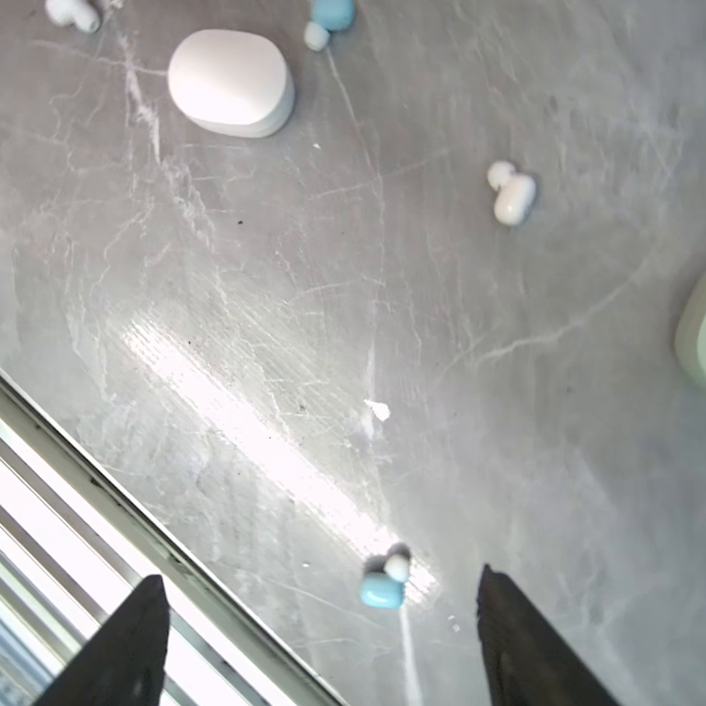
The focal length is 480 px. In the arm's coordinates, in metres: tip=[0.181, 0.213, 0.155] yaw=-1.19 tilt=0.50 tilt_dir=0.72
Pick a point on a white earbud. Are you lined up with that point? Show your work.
White earbud: pixel (68, 6)
Where the gripper would land: (381, 441)
Offset right in the image ≈ -0.164 m
Offset up in the image ≈ 0.209 m
Image right, in the arm's axes = (cos(yaw), sin(yaw)) = (cos(-1.19), sin(-1.19)) = (0.372, -0.928)
Image up, in the arm's axes = (-sin(yaw), cos(yaw)) = (0.928, 0.372)
Move = offset right × image right + offset up × image up = -0.164 × (0.372, -0.928) + 0.209 × (0.928, 0.372) = (0.133, 0.230) m
Goal = tip + move = (0.181, 0.213) + (0.133, 0.230) = (0.314, 0.443) m
Length of the move = √(0.133² + 0.230²) = 0.266 m
Lined up (within 0.02 m)? 0.266 ≥ 0.02, so no
